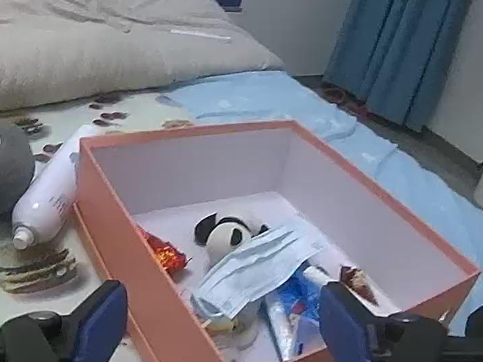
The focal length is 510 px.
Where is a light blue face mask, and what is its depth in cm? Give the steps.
Location: (260, 267)
Edge pixels: (238, 248), (271, 292)
Apparent span = √((271 - 238)² + (292 - 248)²) = 55 px
Physical span ≈ 5.8 cm
Depth = focal length · physical span / apparent span = 510 · 5.8 / 55 = 53.8 cm
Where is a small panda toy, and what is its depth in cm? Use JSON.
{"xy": [226, 233], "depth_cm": 54.2}
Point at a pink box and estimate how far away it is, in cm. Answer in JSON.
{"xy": [396, 216], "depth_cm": 56.1}
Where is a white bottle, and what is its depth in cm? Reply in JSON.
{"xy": [53, 193], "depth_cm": 56.0}
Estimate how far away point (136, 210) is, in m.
0.63
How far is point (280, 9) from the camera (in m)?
2.28
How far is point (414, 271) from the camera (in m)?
0.54
